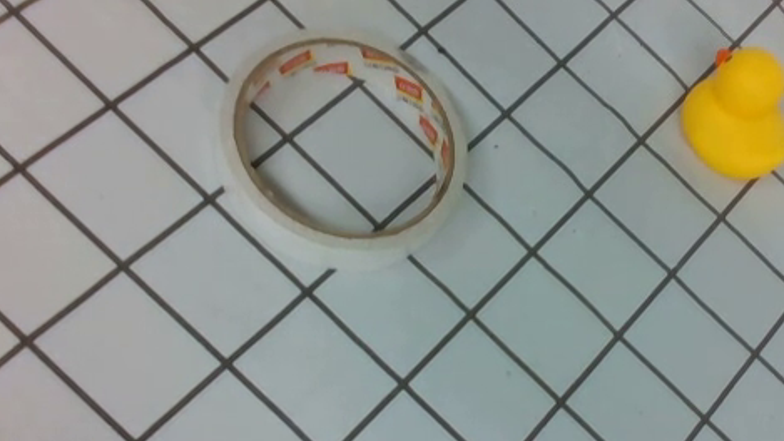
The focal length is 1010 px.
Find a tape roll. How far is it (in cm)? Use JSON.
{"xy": [343, 144], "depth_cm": 38.7}
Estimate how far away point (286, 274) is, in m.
0.363
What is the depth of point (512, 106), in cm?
41.9
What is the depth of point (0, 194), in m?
0.339
